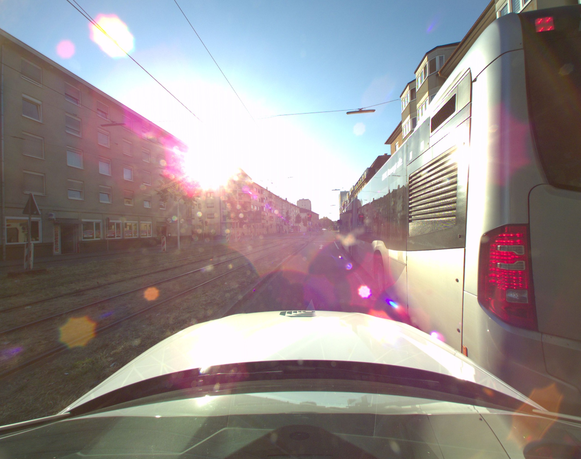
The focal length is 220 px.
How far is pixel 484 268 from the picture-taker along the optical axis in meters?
1.60

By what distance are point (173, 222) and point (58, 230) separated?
42.8 feet

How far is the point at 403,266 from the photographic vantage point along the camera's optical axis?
10.3 feet

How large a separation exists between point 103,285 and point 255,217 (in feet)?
82.9

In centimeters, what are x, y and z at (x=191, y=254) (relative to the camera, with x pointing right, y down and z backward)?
(-684, 171, -1449)

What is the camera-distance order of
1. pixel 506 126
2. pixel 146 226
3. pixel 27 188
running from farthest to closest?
pixel 146 226, pixel 27 188, pixel 506 126

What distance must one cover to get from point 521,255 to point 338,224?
59.2 ft

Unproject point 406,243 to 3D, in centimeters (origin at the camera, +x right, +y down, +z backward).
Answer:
(156, 21, -303)

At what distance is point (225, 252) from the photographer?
1494 centimetres

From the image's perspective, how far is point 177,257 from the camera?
13031 mm

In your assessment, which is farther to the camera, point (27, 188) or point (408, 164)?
point (27, 188)

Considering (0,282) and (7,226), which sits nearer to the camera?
(0,282)

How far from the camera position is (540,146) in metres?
1.43

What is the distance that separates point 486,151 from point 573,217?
2.17ft

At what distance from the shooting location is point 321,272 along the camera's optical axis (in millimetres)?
7511

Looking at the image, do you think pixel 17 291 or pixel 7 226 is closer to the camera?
pixel 17 291

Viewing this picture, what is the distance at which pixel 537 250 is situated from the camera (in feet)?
4.77

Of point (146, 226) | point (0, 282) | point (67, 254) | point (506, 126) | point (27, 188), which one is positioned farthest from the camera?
point (146, 226)

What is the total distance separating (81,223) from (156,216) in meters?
9.11

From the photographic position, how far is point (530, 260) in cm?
147

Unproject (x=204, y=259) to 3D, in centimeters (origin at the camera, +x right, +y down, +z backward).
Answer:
(-493, 168, -1189)

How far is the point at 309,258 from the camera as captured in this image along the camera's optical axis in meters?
10.9

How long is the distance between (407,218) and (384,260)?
4.75 ft
